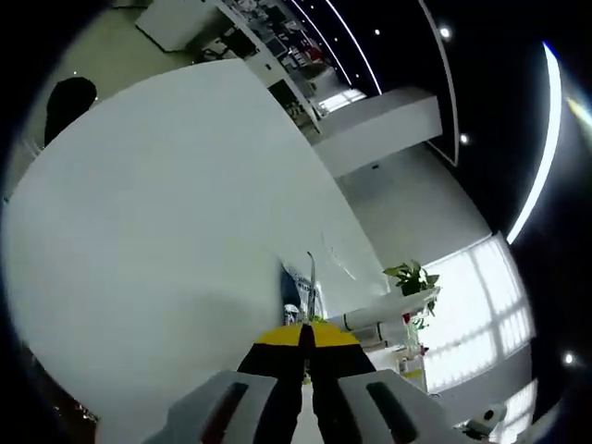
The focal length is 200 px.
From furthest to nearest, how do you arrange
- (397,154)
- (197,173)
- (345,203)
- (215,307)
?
(397,154)
(345,203)
(197,173)
(215,307)

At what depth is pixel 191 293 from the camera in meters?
0.121

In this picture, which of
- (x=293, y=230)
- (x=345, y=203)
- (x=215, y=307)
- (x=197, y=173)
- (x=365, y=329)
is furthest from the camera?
(x=345, y=203)

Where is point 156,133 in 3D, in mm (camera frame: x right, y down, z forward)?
(-142, -96, 127)

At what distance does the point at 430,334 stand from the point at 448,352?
1.261 feet

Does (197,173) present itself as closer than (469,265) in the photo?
Yes

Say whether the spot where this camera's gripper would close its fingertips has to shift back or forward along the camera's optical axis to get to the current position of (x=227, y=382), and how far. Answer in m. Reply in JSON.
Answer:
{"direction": "back", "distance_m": 0.074}

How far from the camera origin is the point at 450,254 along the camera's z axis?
212.0 centimetres

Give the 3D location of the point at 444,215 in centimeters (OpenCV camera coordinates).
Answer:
(208.9, -27.9, 237.9)

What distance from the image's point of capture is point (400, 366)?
34.01 inches

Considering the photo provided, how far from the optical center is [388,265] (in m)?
2.526

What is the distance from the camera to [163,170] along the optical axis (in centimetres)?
13.0

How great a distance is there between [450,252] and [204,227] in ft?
9.485

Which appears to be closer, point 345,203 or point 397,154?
point 345,203

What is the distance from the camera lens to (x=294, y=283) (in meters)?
0.248

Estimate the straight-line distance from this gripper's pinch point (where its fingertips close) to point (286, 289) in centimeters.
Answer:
10.2

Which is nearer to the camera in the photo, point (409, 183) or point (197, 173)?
point (197, 173)

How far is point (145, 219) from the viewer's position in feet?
0.344

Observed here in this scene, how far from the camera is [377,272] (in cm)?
123.9

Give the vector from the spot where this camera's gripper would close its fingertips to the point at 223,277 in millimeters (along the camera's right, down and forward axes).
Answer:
(-68, -14, 31)

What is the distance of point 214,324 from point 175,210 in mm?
95

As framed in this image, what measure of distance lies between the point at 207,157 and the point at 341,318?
28.6 cm

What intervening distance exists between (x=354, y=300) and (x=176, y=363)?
0.464m

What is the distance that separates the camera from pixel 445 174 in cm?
262.3

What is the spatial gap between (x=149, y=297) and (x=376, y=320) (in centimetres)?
27.1

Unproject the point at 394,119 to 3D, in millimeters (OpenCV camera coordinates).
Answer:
(1199, -1537, 2089)

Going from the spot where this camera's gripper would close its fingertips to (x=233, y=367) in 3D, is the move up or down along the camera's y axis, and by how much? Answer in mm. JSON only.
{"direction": "down", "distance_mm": 54}
